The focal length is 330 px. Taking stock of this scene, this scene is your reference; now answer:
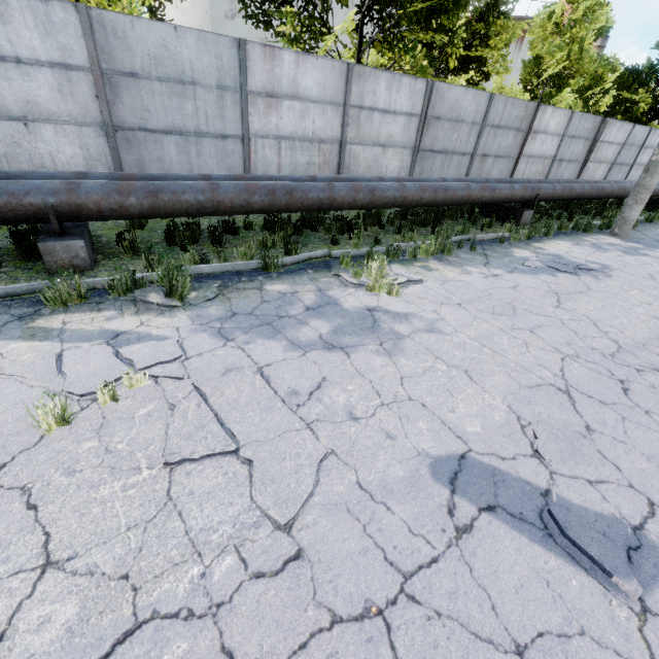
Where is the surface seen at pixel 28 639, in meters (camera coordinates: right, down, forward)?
(-1.53, 1.58, 1.68)

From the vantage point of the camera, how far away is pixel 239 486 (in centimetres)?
247

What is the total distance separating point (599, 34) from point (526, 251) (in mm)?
25196

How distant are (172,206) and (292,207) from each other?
2.22 m

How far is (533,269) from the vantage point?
738 cm

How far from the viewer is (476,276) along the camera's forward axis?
667cm

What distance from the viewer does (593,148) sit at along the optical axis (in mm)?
16172

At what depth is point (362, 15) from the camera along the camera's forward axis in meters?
11.0

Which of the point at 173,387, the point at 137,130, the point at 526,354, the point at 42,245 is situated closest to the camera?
the point at 173,387

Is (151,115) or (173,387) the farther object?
(151,115)

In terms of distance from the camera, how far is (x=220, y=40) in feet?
23.2

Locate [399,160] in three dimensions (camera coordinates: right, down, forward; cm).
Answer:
(229, -559, 1087)

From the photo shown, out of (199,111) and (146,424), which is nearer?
(146,424)

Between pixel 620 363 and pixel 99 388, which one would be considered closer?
pixel 99 388

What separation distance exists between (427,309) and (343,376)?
2269 millimetres

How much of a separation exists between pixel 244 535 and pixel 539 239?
10.9 meters

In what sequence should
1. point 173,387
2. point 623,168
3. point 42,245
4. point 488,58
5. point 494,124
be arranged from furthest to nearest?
1. point 623,168
2. point 488,58
3. point 494,124
4. point 42,245
5. point 173,387

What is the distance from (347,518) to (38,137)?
28.4 feet

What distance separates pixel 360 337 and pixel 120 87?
23.5ft

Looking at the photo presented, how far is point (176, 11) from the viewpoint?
2427 inches

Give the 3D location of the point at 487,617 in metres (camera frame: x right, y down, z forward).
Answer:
(0.92, 1.68, 1.93)

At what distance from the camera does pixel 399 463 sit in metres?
2.76

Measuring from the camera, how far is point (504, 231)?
31.4 feet
